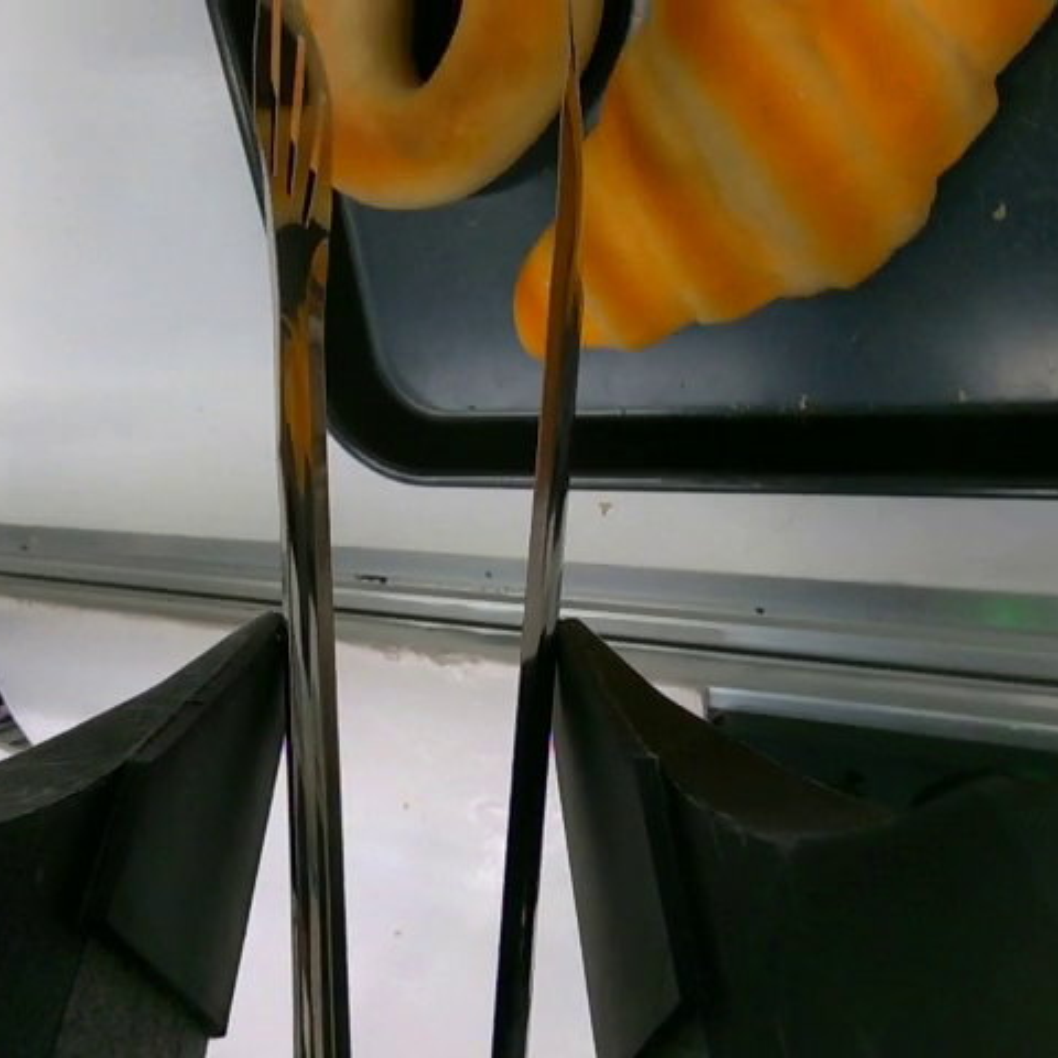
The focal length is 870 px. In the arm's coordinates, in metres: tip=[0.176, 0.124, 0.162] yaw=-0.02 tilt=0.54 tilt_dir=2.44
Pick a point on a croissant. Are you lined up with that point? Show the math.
Croissant: pixel (772, 144)
Where the gripper would land: (417, 633)
Error right in the picture ~ 0.033 m
Error up in the picture ~ 0.068 m
Picture right, in the arm's axes = (cos(yaw), sin(yaw)) = (cos(-0.02), sin(-0.02)) = (1.000, -0.020)
Picture up, in the arm's axes = (-sin(yaw), cos(yaw)) = (0.020, 1.000)
Move = error right * picture right + error up * picture up = 0.033 * (1.000, -0.020) + 0.068 * (0.020, 1.000) = (0.034, 0.067) m
Target = tip + move = (0.176, 0.124) + (0.034, 0.067) = (0.210, 0.191) m
Distance to move = sqrt(0.034**2 + 0.067**2) = 0.075 m
Lined up (within 0.02 m)? 0.075 >= 0.02, so no
